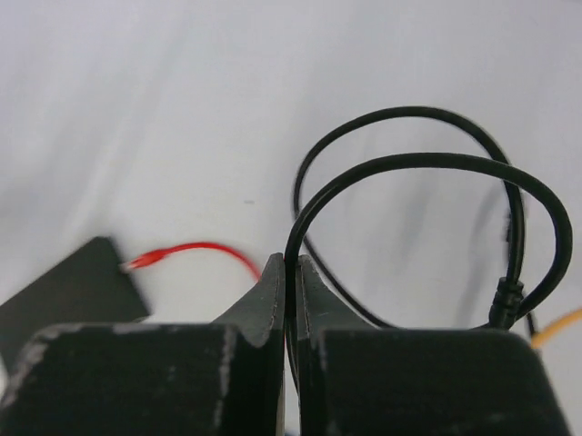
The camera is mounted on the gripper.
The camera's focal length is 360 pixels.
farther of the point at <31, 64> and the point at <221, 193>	the point at <31, 64>
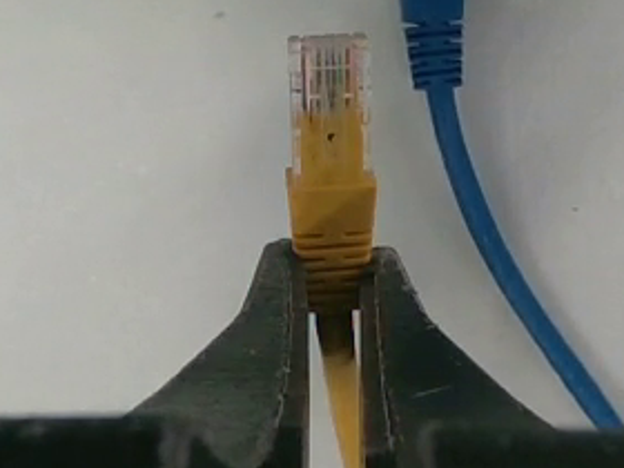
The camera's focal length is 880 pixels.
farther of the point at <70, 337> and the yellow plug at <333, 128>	the point at <70, 337>
